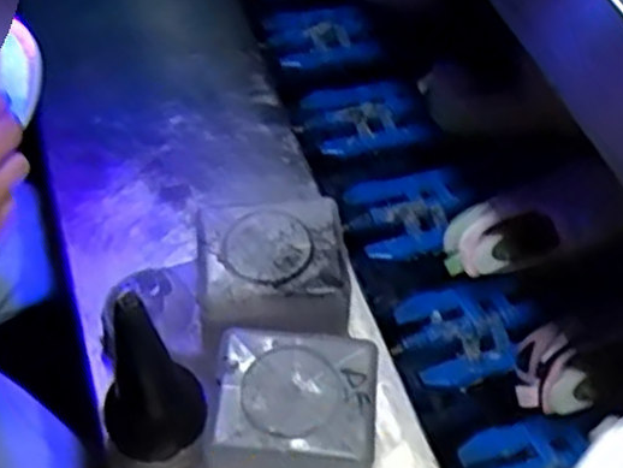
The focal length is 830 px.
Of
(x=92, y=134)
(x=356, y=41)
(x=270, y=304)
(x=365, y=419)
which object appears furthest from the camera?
(x=356, y=41)

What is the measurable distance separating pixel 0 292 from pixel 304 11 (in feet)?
1.643

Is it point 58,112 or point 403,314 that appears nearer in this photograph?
point 403,314

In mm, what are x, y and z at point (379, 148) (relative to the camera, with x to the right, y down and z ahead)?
(75, -94, 914)

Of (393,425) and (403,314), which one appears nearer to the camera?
(393,425)

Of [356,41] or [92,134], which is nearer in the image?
[92,134]

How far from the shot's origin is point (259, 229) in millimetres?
641

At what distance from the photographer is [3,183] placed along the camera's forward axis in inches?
23.23

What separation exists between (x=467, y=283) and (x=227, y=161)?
0.858 ft

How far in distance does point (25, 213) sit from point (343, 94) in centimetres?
41.0

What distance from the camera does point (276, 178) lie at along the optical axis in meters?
0.812

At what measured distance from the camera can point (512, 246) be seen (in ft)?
2.497

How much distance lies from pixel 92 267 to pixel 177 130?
175 mm

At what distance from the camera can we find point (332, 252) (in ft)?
2.069

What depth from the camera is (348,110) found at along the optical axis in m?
0.902

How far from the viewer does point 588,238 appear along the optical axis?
0.735 metres

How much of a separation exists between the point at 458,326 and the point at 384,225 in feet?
0.440

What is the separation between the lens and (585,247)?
73.8 centimetres

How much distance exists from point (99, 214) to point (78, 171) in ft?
0.243

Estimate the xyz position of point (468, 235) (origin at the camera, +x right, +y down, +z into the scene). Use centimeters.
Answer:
(14.5, 0.1, 76.4)

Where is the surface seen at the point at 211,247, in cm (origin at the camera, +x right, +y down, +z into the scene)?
(-7.5, 1.0, 62.8)

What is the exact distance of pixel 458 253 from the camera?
755 mm

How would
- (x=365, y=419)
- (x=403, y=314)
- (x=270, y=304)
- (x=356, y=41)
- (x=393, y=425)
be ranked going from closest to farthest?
(x=365, y=419)
(x=270, y=304)
(x=393, y=425)
(x=403, y=314)
(x=356, y=41)
